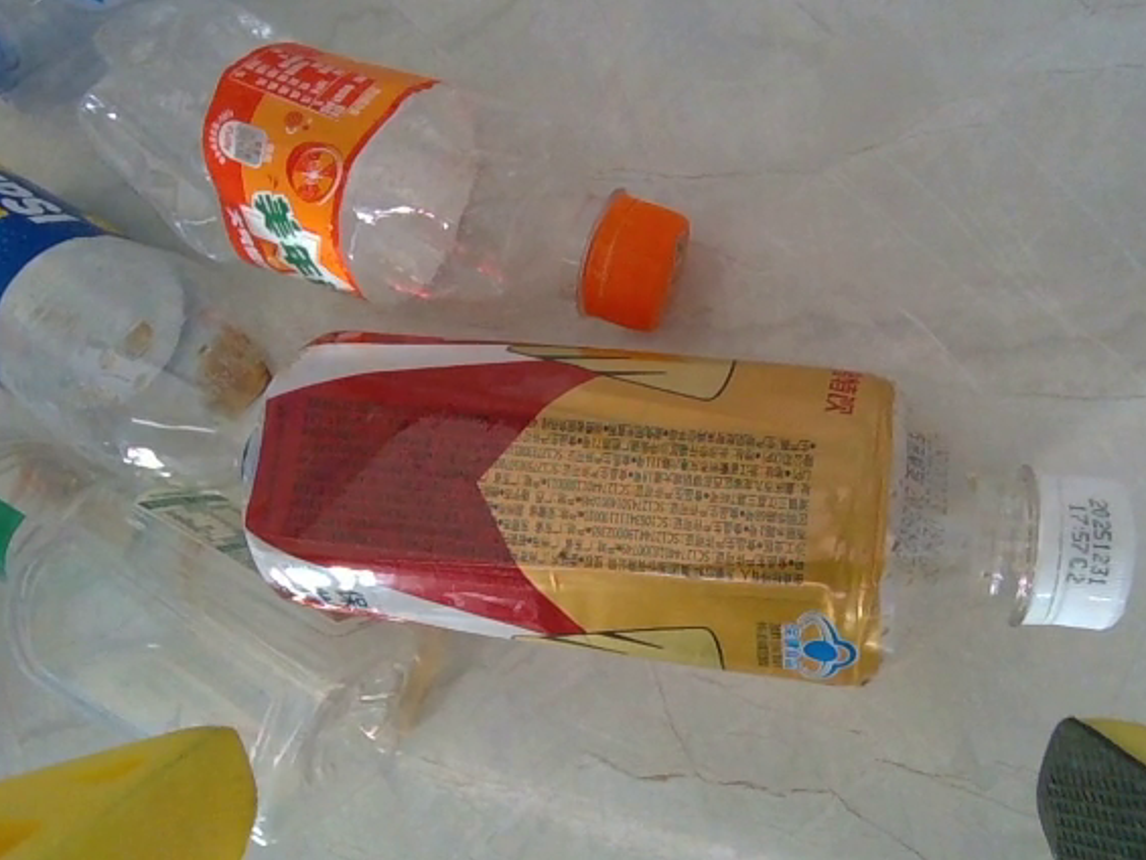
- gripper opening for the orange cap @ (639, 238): 0.021 m
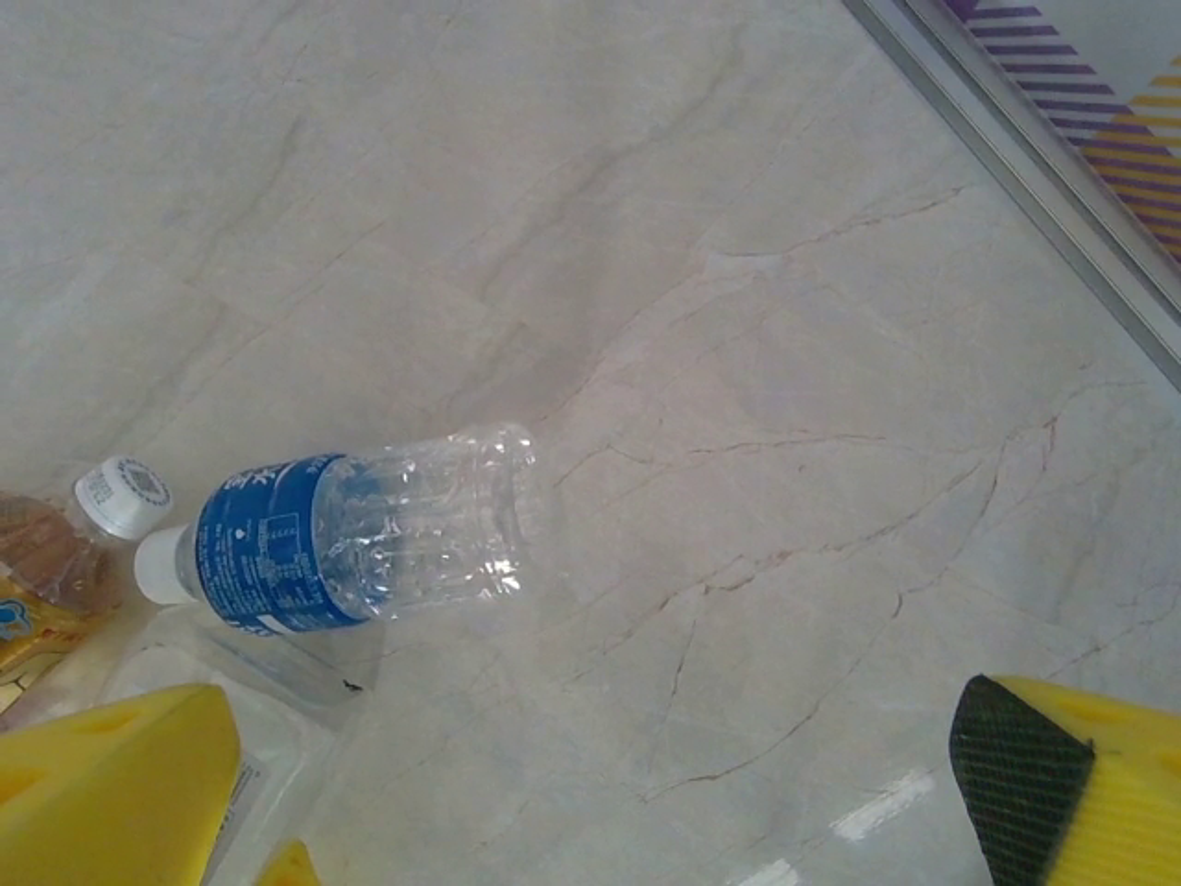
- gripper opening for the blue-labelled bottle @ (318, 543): 0.062 m
